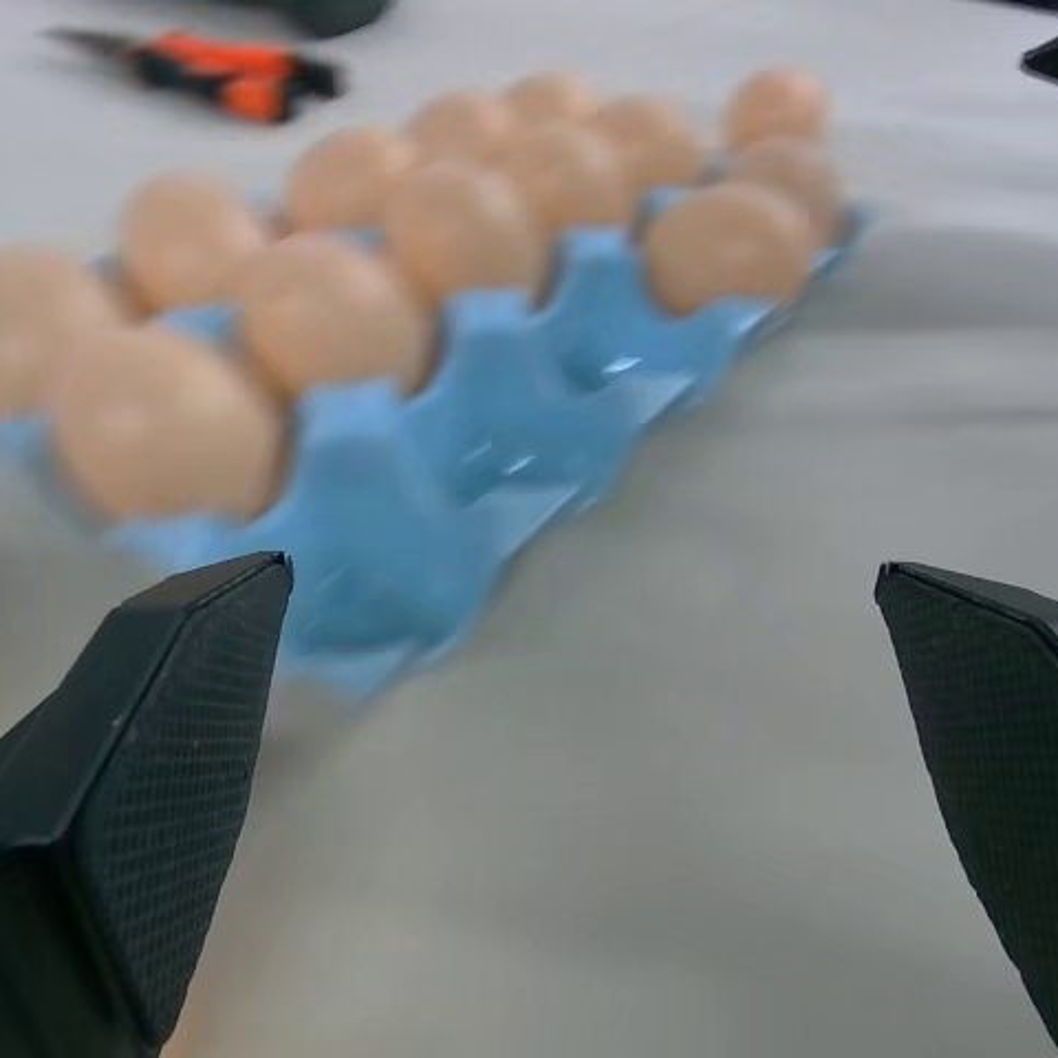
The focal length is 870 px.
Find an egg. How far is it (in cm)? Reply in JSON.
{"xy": [162, 430], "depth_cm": 16.5}
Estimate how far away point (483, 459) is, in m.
0.198
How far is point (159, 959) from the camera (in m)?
0.066
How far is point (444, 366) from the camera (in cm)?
19.3
